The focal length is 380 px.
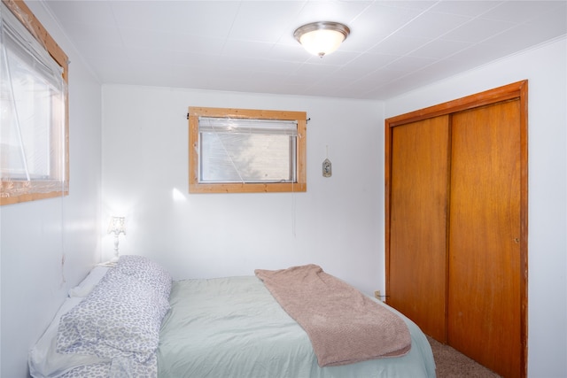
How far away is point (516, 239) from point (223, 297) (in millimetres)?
2194

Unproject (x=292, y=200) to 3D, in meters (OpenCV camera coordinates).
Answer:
(0.10, 0.12, 4.04)

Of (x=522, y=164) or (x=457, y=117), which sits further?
(x=457, y=117)

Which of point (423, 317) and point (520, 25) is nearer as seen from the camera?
point (520, 25)

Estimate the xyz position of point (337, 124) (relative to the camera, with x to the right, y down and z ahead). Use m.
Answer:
(0.60, -0.71, 4.18)

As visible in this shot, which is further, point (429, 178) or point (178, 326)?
point (429, 178)

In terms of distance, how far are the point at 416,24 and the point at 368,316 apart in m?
1.79

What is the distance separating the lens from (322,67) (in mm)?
3047

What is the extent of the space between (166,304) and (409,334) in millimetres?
1587

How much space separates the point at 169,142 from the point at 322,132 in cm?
160

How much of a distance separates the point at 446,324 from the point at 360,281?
1031mm

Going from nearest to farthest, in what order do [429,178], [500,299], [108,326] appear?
[108,326], [500,299], [429,178]

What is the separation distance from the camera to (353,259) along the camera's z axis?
13.8ft

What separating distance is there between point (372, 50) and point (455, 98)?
3.52 ft

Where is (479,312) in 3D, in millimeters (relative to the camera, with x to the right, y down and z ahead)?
(1573, 994, 3055)

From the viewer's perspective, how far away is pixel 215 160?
12.6 feet

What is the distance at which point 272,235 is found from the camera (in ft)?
13.1

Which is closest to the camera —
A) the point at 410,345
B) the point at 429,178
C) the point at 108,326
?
the point at 108,326

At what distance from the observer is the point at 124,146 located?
3607 mm

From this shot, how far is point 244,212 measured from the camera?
390 cm

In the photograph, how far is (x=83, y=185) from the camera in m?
2.85

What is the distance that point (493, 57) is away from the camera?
279cm

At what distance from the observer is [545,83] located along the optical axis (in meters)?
2.48
